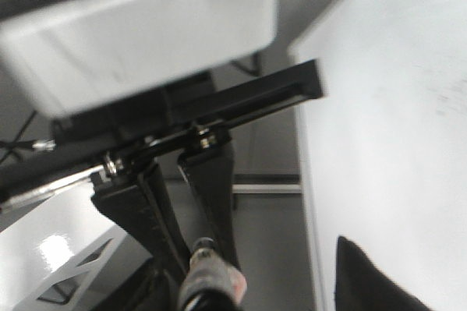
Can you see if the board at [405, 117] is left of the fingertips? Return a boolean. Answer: false
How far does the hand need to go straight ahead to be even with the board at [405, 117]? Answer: 37.4 centimeters
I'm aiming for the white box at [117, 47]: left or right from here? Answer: left
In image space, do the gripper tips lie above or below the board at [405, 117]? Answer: below
